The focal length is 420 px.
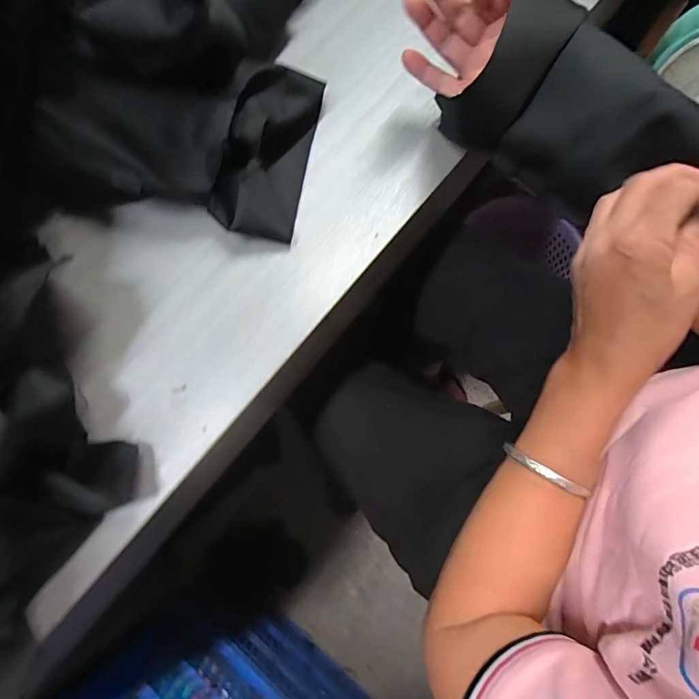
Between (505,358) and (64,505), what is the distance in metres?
0.427

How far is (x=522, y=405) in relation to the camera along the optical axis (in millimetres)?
478

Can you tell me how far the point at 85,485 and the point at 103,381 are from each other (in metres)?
0.078

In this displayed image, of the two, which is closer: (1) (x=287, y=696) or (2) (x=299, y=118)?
(2) (x=299, y=118)

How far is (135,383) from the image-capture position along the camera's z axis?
0.327 meters

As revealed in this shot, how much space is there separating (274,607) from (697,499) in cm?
94.4

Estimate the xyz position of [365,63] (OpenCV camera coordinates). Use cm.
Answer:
(1.5, -26.8, 39.6)

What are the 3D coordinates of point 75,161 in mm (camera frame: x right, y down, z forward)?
(-201, -138, 311)

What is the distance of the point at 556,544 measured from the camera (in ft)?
0.903

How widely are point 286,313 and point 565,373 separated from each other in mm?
209

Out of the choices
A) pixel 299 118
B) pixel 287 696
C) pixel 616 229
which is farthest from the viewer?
pixel 287 696

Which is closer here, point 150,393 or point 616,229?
point 616,229

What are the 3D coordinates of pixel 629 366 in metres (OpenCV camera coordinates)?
(0.168, 0.010, 0.254)

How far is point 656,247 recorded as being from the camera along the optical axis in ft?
0.787

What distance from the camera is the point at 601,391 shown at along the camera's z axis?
0.263 meters

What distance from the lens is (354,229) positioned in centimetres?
36.1

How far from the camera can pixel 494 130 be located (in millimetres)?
339

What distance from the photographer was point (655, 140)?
0.278 metres

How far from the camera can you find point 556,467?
0.272 meters

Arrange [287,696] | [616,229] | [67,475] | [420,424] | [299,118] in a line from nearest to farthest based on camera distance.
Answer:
[616,229]
[67,475]
[299,118]
[420,424]
[287,696]

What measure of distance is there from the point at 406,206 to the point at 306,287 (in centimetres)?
11.3

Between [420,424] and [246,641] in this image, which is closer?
[420,424]

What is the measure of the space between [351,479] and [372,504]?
0.106 feet
